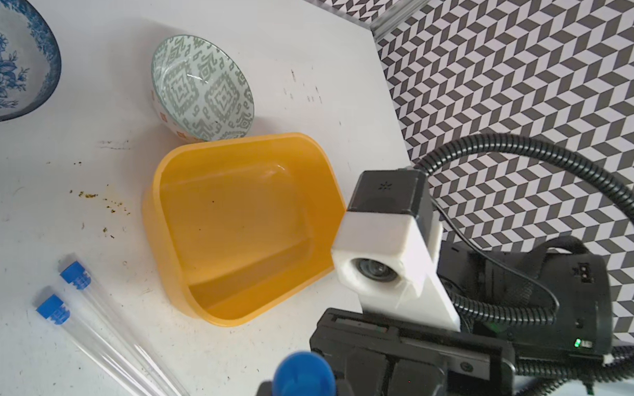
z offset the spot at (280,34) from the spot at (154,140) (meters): 0.23
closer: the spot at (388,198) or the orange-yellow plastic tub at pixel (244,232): spot at (388,198)
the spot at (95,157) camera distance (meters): 0.32
